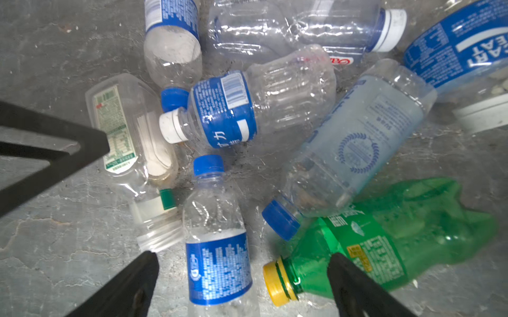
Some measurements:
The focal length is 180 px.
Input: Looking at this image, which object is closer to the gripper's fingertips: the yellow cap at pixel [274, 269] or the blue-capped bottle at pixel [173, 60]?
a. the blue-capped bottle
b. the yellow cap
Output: b. the yellow cap
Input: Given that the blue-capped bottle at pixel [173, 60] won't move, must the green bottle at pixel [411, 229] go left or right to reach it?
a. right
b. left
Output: b. left
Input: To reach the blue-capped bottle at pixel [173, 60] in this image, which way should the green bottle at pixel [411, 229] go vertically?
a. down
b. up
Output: b. up
